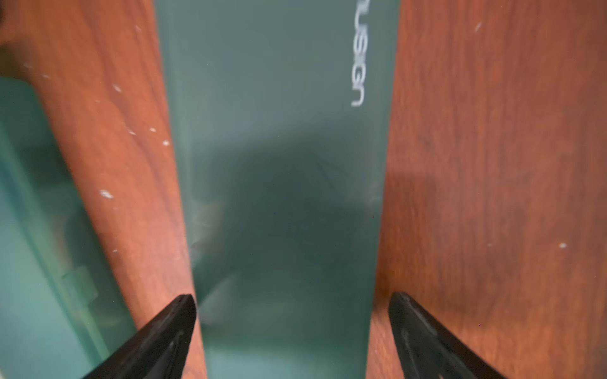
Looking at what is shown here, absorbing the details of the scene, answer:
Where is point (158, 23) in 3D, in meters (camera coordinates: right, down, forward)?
(-0.052, -0.058, 0.081)

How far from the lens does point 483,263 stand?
92 millimetres

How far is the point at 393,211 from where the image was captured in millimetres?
91

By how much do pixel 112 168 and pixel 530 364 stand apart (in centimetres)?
21.9

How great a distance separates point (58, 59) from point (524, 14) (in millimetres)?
180

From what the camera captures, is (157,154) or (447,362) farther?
(157,154)

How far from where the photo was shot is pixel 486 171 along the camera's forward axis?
0.083 metres

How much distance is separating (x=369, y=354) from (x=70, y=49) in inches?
7.57

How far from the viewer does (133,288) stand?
11.9cm

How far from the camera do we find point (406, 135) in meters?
0.084

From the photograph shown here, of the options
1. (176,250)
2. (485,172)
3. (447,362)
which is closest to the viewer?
(447,362)

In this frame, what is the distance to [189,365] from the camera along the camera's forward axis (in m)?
0.127

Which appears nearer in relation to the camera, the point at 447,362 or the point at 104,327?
the point at 447,362

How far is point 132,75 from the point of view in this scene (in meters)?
0.090

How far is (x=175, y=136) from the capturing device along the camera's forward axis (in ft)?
0.285

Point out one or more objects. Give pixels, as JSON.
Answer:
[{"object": "dark-green pencil case", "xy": [279, 131]}]

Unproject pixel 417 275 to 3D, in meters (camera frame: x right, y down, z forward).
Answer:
(0.056, 0.038, 0.097)

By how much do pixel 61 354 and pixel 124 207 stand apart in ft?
0.291
